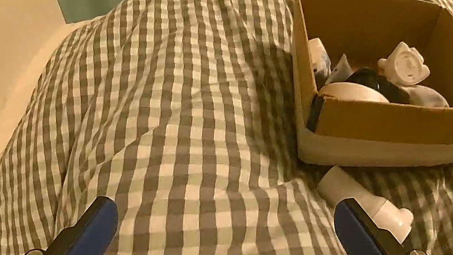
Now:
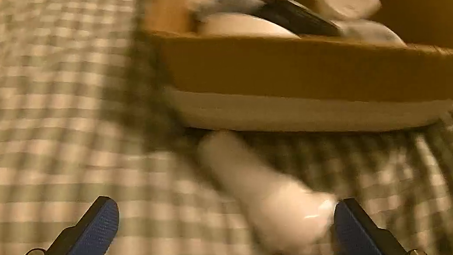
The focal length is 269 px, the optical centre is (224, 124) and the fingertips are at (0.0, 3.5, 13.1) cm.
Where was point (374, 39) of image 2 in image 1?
[429, 101]
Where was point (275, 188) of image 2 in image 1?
[377, 207]
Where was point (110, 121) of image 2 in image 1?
[259, 154]
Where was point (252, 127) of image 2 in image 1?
[355, 162]
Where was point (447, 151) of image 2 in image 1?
out of view
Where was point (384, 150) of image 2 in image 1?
[433, 179]
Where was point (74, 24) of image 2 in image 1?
[202, 69]
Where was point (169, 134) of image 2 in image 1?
[293, 167]
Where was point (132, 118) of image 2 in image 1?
[274, 153]
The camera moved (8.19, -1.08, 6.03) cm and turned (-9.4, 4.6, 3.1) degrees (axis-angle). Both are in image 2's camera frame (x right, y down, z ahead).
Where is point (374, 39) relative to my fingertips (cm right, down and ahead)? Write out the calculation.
Match in image 1: (429, 101)
Lens distortion: too large to triangulate
Estimated depth ≈ 16.5 cm
Right of the camera ≈ 10.8 cm
Down from the camera ≈ -6.1 cm
From the fingertips = (right, down, depth) - fingertips = (10.8, -6.1, 16.5) - (0.0, 3.5, 13.1) = (10.8, -9.6, 3.4) cm
Between the fingers? no
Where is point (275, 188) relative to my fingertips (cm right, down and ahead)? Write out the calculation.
Match in image 1: (377, 207)
Lens distortion: too large to triangulate
Estimated depth ≈ 16.1 cm
Right of the camera ≈ 3.1 cm
Down from the camera ≈ 4.0 cm
From the fingertips = (right, down, depth) - fingertips = (3.1, 4.0, 16.1) - (0.0, 3.5, 13.1) = (3.1, 0.5, 3.0) cm
Between the fingers? no
